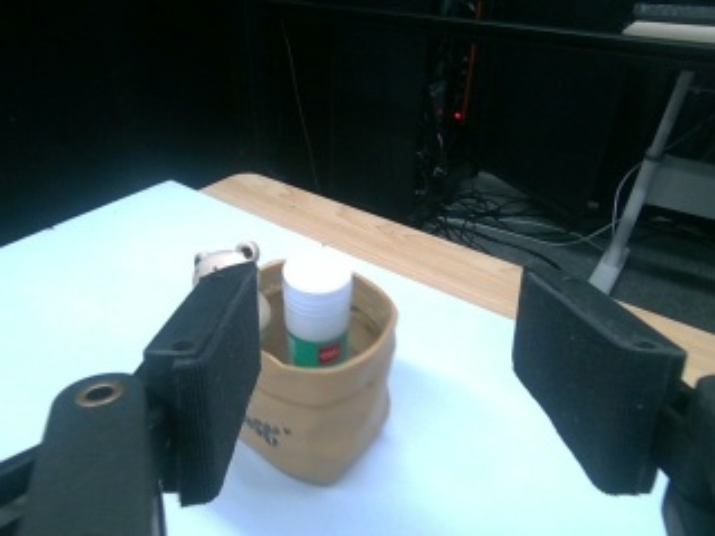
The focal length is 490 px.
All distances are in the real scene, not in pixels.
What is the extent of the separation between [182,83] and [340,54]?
0.420 meters

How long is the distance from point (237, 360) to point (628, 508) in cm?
22.3

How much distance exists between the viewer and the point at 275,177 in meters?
1.437

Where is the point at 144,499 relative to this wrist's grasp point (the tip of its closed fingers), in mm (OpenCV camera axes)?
(-24, 15, -68)

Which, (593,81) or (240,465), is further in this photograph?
(593,81)

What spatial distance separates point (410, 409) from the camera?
263 mm

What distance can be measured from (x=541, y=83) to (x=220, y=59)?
1055mm

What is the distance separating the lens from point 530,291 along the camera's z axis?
93 mm

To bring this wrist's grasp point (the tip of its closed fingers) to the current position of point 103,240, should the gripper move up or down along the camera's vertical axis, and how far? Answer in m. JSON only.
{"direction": "up", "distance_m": 0.030}

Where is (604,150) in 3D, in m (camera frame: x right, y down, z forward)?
(0.757, -0.361, 1.521)

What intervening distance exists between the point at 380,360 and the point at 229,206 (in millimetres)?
299

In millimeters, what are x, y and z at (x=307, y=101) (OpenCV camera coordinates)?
(-141, -464, 1349)

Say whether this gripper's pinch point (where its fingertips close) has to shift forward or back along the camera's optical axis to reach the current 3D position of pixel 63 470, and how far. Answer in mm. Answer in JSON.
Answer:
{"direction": "back", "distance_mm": 64}

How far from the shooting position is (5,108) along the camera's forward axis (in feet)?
3.003

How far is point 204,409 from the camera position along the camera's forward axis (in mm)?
65

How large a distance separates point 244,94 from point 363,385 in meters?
1.228

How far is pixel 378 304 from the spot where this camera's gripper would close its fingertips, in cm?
10.8

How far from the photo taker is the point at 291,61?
4.216 feet

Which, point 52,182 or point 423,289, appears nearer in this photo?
point 423,289

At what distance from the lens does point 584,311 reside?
0.078 meters

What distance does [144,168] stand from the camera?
3.959 feet

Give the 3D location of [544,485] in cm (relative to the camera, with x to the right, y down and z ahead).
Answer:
(8.7, 10.2, 23.0)

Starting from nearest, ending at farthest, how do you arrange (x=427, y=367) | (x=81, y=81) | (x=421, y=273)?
(x=427, y=367)
(x=421, y=273)
(x=81, y=81)

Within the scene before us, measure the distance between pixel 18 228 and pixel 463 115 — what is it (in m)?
1.541

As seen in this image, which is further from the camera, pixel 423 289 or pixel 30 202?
pixel 30 202

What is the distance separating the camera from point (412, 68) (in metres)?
1.319

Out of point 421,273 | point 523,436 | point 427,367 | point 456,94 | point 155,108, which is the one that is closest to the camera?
point 523,436
